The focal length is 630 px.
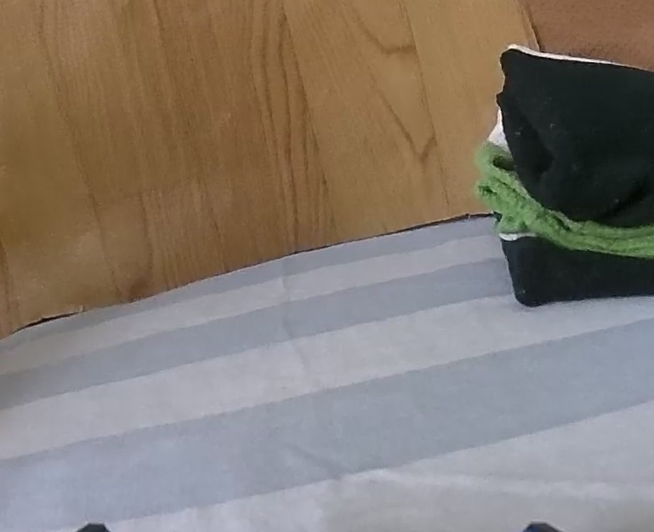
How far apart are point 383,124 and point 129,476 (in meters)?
0.348

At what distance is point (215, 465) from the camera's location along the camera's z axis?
24.0 cm

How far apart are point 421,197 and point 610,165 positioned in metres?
0.216

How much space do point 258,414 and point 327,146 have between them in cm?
28.1

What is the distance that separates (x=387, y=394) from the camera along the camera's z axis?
0.868 ft

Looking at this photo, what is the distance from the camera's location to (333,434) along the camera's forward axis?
24.4 centimetres

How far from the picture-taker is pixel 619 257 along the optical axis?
1.006ft

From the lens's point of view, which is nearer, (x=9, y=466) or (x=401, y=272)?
(x=9, y=466)

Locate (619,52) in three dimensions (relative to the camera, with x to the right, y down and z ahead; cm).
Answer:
(24.8, -19.4, 48.6)

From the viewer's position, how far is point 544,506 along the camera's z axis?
0.593 ft

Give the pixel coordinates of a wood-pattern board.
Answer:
(93,34)

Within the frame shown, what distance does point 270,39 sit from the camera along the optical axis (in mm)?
473

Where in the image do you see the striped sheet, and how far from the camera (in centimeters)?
[308, 395], 27.9 centimeters

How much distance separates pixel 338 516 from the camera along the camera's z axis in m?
0.198

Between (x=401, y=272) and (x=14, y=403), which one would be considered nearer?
(x=14, y=403)

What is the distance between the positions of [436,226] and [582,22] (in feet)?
0.727

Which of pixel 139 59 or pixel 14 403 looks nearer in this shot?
pixel 14 403

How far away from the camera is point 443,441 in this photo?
225 millimetres

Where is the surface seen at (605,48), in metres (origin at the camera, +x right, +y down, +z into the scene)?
(0.234, -0.194, 0.485)
